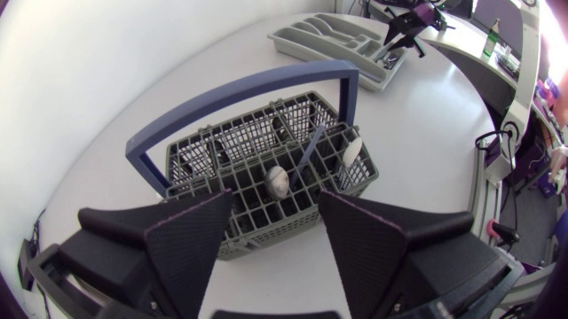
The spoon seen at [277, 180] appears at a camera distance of 18cm.
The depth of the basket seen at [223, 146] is 24cm.
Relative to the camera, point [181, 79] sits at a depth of 54cm.
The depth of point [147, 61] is 51cm.
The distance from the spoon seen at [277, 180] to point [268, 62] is 45cm.
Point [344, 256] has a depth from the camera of 8cm.
